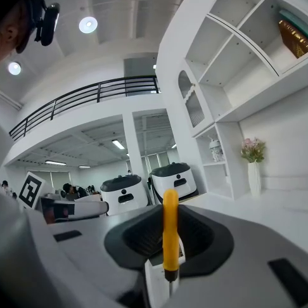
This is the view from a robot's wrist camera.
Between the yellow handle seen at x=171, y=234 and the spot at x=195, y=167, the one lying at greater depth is the spot at x=195, y=167.
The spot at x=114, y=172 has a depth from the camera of 6.09 metres.
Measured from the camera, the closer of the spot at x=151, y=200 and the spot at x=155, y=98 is the spot at x=151, y=200.
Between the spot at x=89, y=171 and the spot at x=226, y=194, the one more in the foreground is the spot at x=226, y=194.
